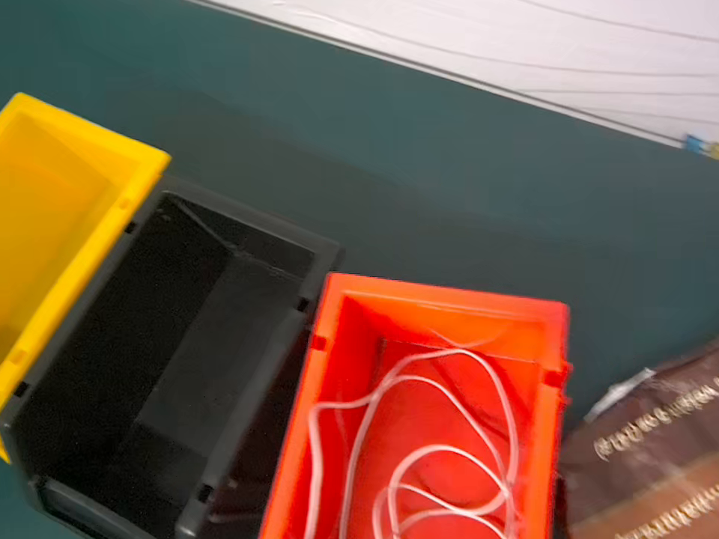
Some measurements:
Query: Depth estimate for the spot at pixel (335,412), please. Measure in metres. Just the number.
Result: 0.264
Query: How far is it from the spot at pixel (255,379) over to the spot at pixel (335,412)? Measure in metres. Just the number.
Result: 0.042
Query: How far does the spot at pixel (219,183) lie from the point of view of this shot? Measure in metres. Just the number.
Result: 0.420
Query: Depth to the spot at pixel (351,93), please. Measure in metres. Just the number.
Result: 0.428
